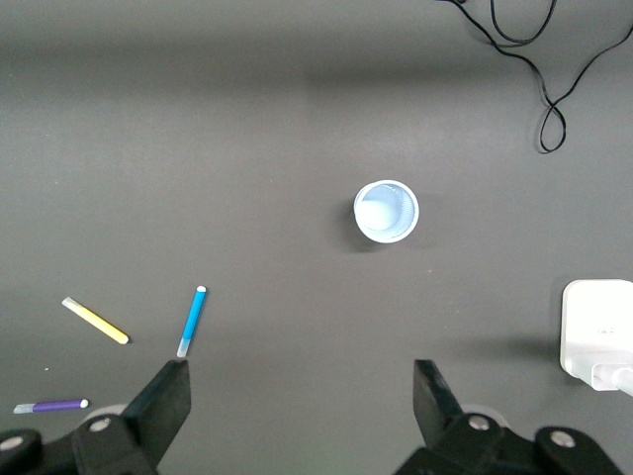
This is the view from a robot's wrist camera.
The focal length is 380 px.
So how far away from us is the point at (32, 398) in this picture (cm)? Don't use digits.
seventy-one centimetres
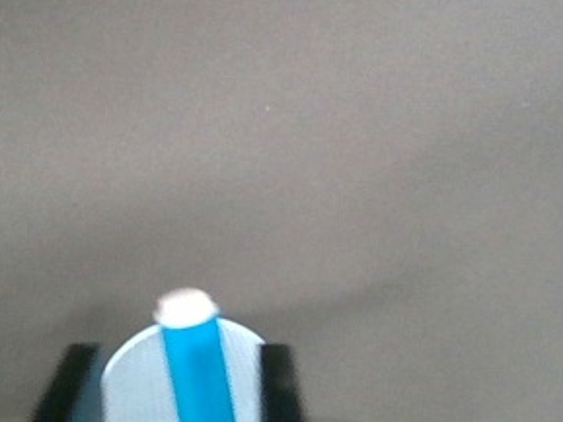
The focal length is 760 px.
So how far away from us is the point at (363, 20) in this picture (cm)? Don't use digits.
thirty centimetres
